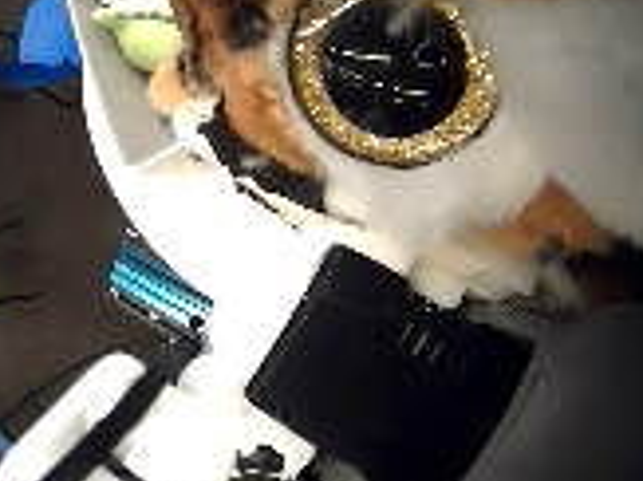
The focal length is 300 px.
What's the depth of the surface at (100, 266) in this frame, in m? Just the number.

1.28

How much distance separates the camera from the surface at (179, 203), in m? Just the number.

0.43

Work out how far the surface at (104, 329) is from the surface at (49, 396). [m] Just the number.

0.91

